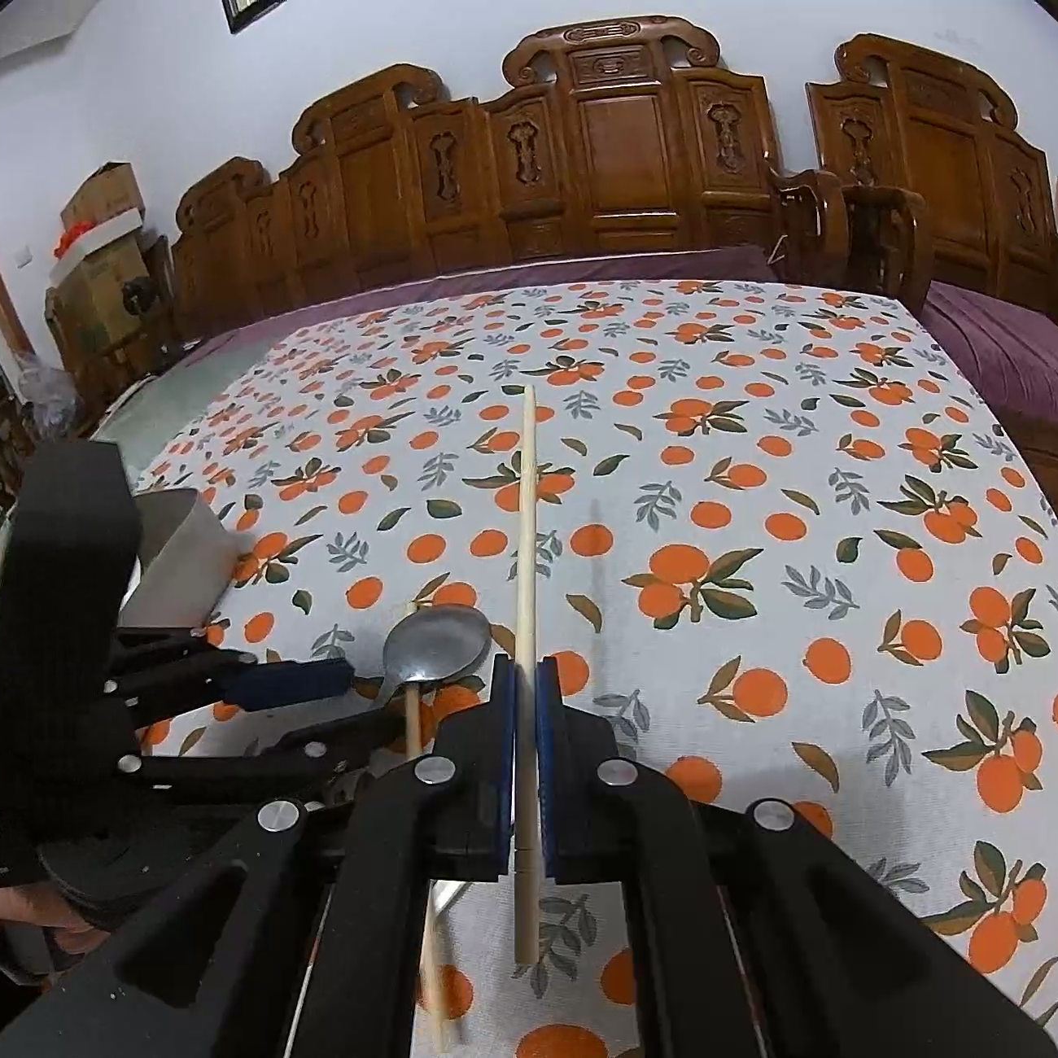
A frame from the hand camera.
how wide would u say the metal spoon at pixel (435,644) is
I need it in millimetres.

Looks like 51 mm.

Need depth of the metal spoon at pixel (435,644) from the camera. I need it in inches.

Close to 8.3 in.

